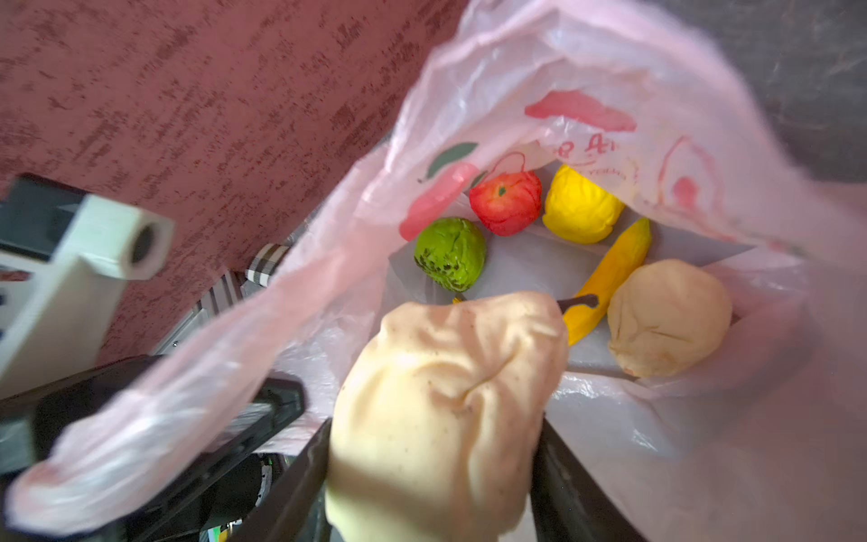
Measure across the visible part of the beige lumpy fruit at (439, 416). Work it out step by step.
Actual size ~ 6.1 cm
Edge pixels: (333, 416), (543, 416)
Size in the image = 543 - 333 = 210 px
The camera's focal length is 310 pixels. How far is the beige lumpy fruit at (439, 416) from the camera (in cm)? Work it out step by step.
Distance from the camera = focal length * actual size / size in the image = 310 * 6.1 / 210 = 9.0 cm
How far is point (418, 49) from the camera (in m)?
0.495
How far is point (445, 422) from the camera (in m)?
0.081
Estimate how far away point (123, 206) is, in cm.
13.6
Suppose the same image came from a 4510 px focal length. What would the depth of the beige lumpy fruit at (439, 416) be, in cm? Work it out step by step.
Distance from the camera = focal length * actual size / size in the image = 4510 * 6.1 / 210 = 131.0 cm
